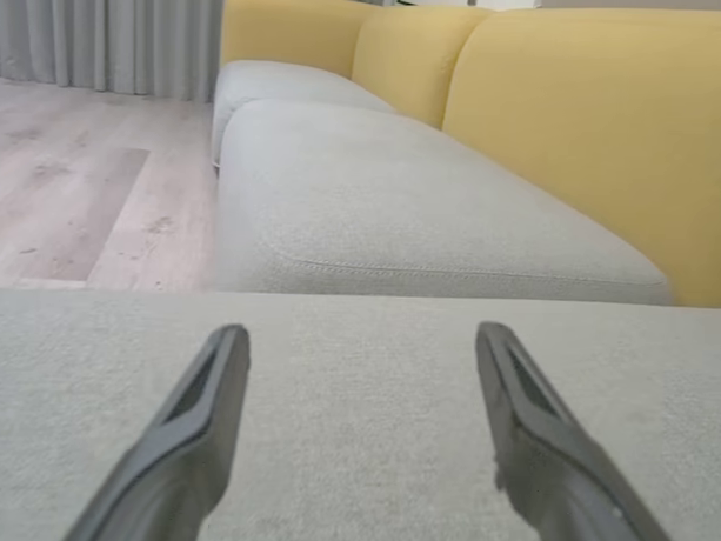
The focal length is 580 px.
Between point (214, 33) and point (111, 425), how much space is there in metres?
3.522

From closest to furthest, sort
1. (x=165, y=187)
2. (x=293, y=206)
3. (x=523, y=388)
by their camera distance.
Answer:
(x=523, y=388)
(x=293, y=206)
(x=165, y=187)

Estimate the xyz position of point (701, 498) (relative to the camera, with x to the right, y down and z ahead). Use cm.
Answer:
(16.1, 10.7, 26.3)

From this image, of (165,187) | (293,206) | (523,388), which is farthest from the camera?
(165,187)

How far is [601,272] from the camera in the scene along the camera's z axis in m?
0.704

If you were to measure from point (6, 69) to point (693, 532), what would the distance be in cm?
386.5

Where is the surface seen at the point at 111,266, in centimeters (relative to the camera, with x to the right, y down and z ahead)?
(-55.4, -0.9, 127.1)

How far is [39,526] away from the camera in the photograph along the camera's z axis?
200 mm

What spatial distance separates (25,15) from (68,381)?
3.626 m

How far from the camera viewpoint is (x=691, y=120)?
31.43 inches

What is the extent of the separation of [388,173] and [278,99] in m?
0.827

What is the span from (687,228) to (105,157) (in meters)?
1.894

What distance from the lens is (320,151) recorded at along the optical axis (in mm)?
953

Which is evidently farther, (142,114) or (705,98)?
(142,114)

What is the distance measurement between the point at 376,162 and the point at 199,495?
86.7 cm

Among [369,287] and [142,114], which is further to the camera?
[142,114]

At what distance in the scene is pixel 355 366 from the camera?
330 mm

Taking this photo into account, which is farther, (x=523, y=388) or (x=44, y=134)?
(x=44, y=134)

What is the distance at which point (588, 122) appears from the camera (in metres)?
1.017

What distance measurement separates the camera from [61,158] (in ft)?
6.457

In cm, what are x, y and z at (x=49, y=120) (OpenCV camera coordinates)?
(-133.3, -64.4, 246.7)

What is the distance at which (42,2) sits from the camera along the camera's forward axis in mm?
3135

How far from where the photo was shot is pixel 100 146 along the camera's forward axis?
220.0 cm
